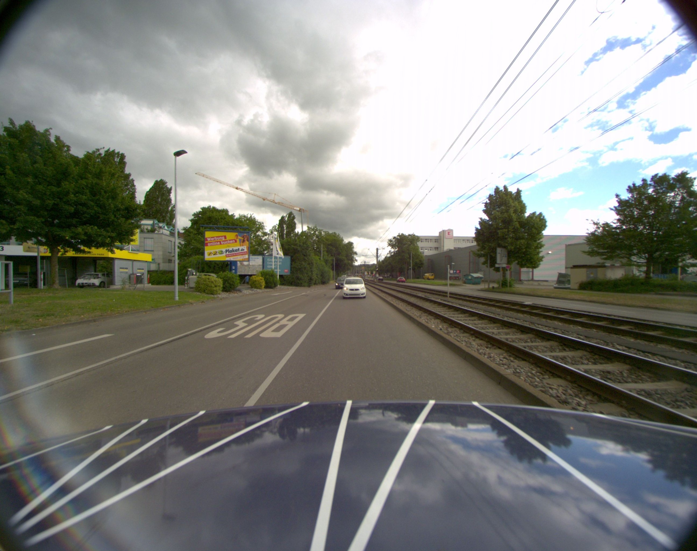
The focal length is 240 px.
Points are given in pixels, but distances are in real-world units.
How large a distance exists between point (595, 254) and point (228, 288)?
31032mm

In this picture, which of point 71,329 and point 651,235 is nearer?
point 71,329

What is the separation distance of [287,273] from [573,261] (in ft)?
118

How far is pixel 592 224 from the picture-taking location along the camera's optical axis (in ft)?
70.4

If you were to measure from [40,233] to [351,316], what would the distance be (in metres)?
14.6

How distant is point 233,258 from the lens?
71.1 feet

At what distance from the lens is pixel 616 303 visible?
1464cm

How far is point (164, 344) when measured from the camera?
253 inches

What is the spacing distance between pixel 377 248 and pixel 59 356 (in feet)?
158

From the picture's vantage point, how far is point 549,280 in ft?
151

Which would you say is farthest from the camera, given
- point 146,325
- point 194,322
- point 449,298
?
point 449,298

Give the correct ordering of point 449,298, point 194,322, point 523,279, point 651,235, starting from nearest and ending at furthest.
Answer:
point 194,322 < point 449,298 < point 651,235 < point 523,279

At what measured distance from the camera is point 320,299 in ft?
59.5

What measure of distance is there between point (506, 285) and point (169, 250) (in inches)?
1864

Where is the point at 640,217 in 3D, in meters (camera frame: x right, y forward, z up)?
(21.32, 17.97, 4.43)

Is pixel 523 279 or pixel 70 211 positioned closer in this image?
pixel 70 211

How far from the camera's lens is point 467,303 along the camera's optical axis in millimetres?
13388

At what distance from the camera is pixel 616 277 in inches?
915

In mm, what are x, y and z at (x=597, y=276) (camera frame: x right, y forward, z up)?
(23973, 23674, 178)

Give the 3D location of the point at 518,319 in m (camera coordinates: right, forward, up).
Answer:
(5.73, 8.29, -1.41)

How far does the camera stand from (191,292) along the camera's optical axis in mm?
17192

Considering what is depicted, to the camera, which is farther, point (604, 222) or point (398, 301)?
point (604, 222)

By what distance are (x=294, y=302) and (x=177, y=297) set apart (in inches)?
255
